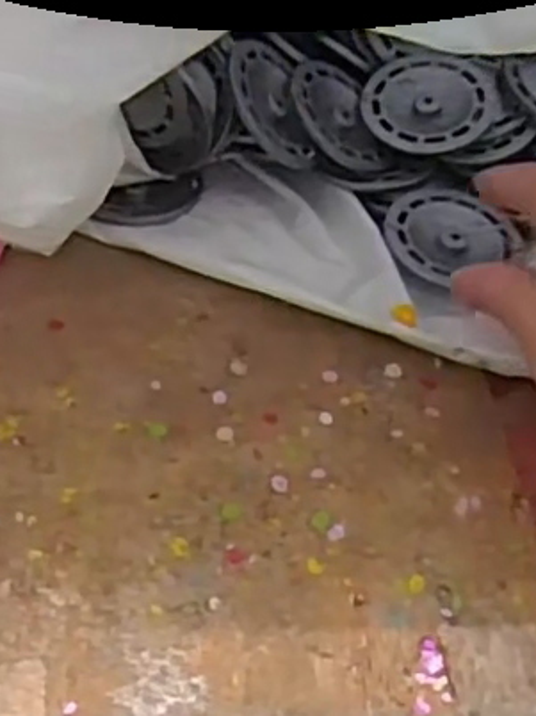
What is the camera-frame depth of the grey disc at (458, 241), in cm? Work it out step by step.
Edges: (384, 239), (522, 239)
Real size across the view ≈ 5.9 cm
Size in the image = 522 − 384 = 138 px
Focal length ≈ 1020 px
Distance from the camera = focal length × real size ÷ size in the image = 1020 × 5.9 ÷ 138 = 43.6 cm
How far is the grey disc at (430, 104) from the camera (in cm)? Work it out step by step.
Edges: (360, 104), (500, 104)
Real size across the view ≈ 6.3 cm
Size in the image = 500 − 360 = 140 px
Distance from the camera = focal length × real size ÷ size in the image = 1020 × 6.3 ÷ 140 = 45.9 cm
